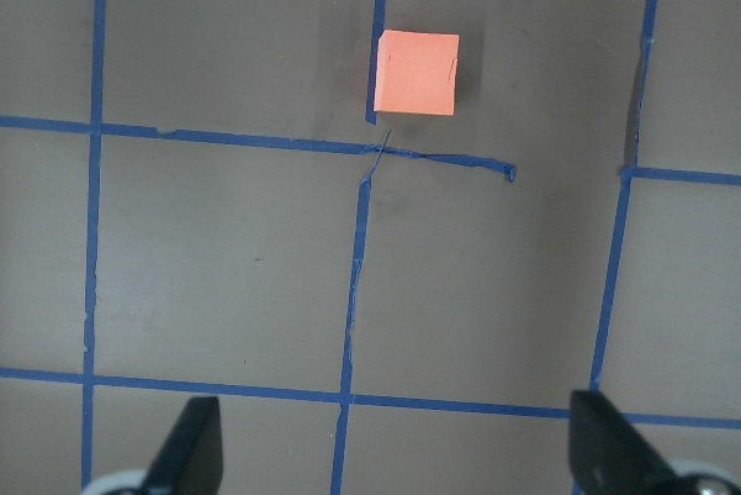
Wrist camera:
Q1. Side offset from my fingertips to the orange block? Roughly is fine.
A1. 4cm right

Q2. How far does the TCP still need to travel forward to reach the level of the orange block? Roughly is fine.
A2. 30cm

